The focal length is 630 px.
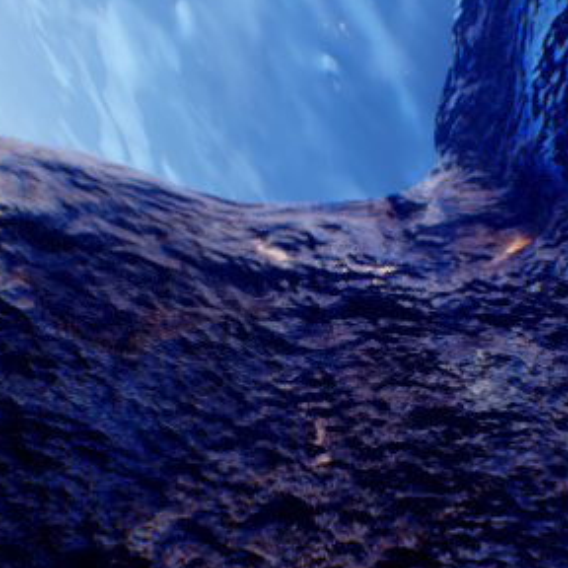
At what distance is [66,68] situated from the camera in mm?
24729

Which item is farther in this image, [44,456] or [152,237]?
[152,237]

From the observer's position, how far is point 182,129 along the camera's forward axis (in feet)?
61.8

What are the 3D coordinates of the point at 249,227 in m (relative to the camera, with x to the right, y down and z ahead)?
(-0.17, -0.27, 3.28)

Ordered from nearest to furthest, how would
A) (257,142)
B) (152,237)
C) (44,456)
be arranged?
1. (44,456)
2. (152,237)
3. (257,142)

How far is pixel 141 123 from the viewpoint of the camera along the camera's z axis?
69.6 feet

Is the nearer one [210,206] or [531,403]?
[531,403]

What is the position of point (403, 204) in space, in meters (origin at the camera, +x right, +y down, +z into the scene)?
(0.71, -0.45, 3.73)

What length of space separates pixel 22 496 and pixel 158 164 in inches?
794

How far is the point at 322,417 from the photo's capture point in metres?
2.53

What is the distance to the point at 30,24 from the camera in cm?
2579

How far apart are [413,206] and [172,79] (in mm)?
15580

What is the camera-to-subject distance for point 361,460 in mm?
2364

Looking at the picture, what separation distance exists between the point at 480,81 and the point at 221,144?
1361 centimetres

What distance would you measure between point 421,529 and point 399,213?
202cm

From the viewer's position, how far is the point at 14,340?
92.3 inches

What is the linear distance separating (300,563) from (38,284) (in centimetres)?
144

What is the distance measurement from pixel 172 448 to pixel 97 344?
50cm

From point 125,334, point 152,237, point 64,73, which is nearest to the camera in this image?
point 125,334

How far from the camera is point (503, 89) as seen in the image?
3948mm

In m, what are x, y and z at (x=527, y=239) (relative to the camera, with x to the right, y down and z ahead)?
(1.23, -0.21, 3.16)

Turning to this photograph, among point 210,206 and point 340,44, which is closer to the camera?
point 210,206

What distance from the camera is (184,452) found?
7.87 feet
